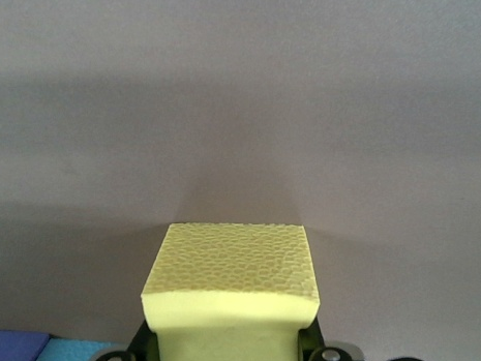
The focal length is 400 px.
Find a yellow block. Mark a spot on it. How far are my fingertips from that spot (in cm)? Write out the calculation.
Where the fingertips would meet: pixel (232, 321), depth: about 16.4 cm
Yellow block: pixel (230, 295), depth: about 12.6 cm
Ahead = object depth - fingertip depth = 12.6 - 16.4 = -3.8 cm
Right of the fingertips: about 0.2 cm
Down from the fingertips: about -2.2 cm
Distance = sqrt(ahead^2 + right^2 + down^2) = sqrt((-3.8)^2 + 0.2^2 + (-2.2)^2) = 4.4 cm
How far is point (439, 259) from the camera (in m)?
0.19
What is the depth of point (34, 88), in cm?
16.4
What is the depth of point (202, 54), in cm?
15.9
